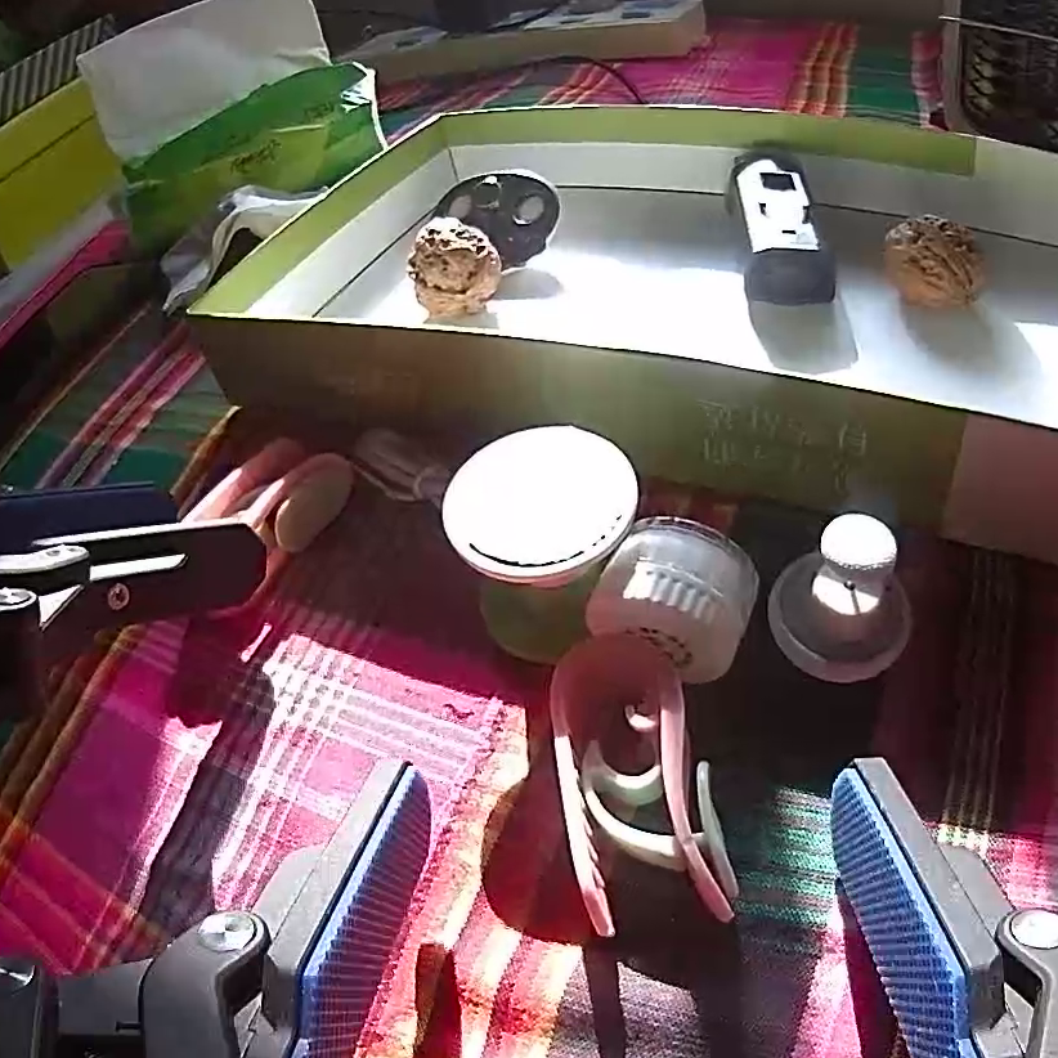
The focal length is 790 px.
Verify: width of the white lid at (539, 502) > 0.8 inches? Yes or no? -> yes
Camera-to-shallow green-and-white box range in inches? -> 5.0 inches
